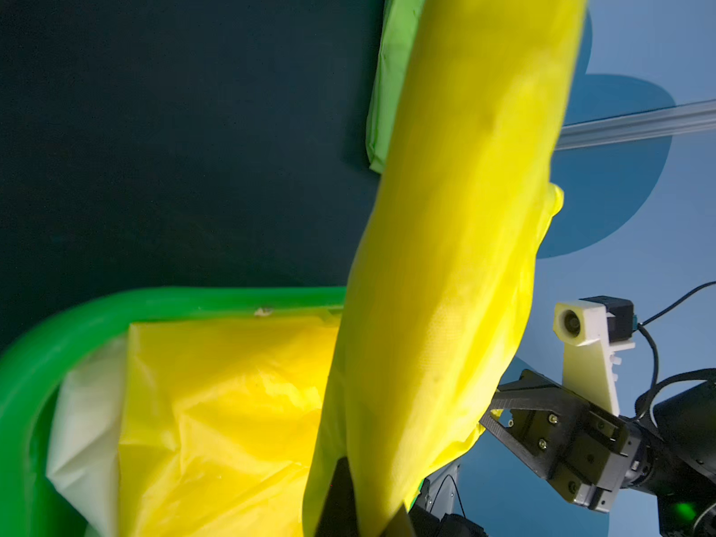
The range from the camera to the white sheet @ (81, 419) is 0.131 meters.
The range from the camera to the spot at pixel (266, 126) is 0.269 meters.
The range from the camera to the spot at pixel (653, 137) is 0.576 meters.
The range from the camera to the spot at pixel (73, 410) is 0.129 meters.
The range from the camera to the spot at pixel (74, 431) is 0.130 meters.
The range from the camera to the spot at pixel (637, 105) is 0.562 meters.
